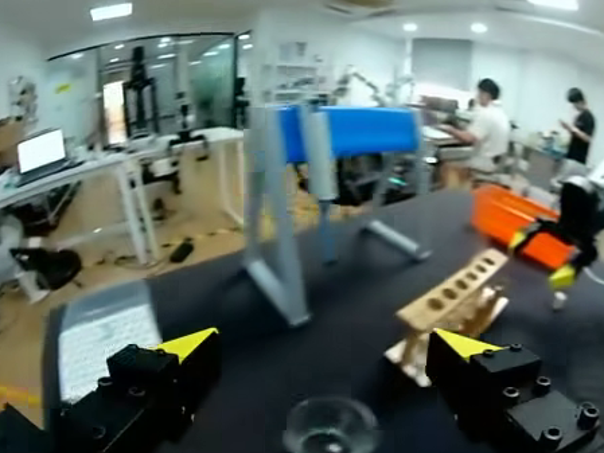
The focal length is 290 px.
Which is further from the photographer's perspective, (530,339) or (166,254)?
(166,254)

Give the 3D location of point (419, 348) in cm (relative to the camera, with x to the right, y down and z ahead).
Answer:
(14.4, 15.3, 31.2)

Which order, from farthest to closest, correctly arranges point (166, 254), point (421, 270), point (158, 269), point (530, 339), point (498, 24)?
point (498, 24) → point (166, 254) → point (158, 269) → point (421, 270) → point (530, 339)

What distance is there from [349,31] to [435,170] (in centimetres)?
370.2

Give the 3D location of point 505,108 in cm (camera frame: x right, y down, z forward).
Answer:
(350.9, -210.9, 376.0)

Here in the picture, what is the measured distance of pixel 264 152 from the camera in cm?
30.8

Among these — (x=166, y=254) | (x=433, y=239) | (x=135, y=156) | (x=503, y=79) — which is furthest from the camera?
(x=503, y=79)

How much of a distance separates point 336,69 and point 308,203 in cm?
347.2

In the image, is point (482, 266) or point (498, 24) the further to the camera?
point (498, 24)

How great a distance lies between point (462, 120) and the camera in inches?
148.41

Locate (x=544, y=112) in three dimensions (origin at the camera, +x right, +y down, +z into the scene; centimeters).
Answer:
(395.9, -193.8, 317.3)

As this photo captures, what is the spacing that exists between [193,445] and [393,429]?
207 mm

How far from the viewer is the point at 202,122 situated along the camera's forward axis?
530.8 centimetres

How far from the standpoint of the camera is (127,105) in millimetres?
2453

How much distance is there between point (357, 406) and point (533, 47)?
18.514 feet

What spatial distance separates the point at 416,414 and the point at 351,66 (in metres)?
3.023

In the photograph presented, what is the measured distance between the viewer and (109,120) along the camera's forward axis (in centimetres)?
423.3

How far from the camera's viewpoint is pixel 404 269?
0.486m

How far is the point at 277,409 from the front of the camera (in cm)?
25.9

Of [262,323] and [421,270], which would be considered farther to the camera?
[421,270]

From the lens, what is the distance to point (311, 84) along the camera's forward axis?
4648mm

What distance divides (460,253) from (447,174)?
240.3 centimetres

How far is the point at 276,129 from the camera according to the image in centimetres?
30.4
